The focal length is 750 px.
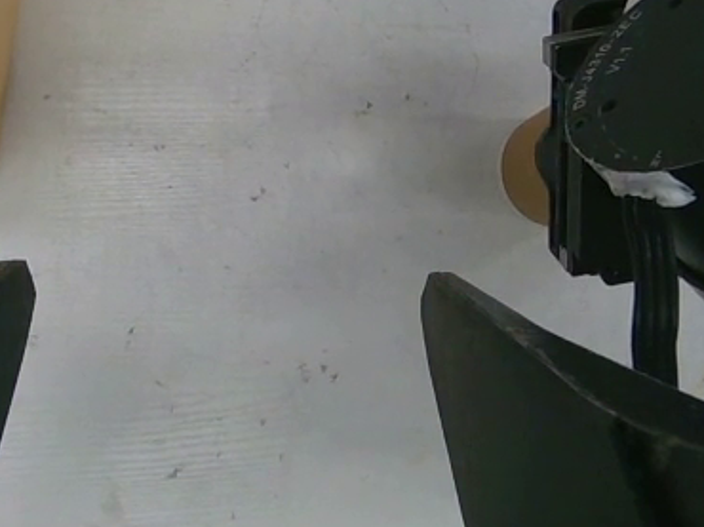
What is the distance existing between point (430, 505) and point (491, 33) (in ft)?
0.898

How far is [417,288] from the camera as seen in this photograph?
1.431 ft

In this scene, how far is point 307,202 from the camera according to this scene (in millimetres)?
419

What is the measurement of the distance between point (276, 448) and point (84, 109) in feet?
0.696

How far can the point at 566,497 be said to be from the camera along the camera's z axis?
0.088m

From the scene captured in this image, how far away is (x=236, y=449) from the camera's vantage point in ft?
1.346

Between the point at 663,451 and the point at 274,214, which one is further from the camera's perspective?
the point at 274,214

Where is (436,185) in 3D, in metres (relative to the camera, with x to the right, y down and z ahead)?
(0.048, -0.045, 0.439)

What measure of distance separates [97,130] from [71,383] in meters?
0.136

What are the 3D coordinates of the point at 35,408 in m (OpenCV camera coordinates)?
(-0.166, 0.077, 0.382)

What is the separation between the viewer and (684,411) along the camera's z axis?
3.40 inches

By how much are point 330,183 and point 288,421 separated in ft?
0.437

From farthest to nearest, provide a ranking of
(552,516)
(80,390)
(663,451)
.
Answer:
(80,390) → (552,516) → (663,451)

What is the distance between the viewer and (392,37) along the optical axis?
431 millimetres

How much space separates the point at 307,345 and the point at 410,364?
0.060 m

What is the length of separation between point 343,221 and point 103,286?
137 mm

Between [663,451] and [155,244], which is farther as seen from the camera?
[155,244]

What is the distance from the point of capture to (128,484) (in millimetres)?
395

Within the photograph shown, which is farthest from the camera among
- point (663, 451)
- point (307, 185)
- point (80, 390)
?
point (307, 185)

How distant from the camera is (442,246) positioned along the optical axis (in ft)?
1.444

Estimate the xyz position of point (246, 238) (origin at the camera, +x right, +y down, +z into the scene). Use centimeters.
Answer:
(-5.9, -1.4, 41.0)

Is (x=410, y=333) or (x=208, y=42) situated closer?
(x=208, y=42)

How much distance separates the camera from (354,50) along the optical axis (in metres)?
0.425
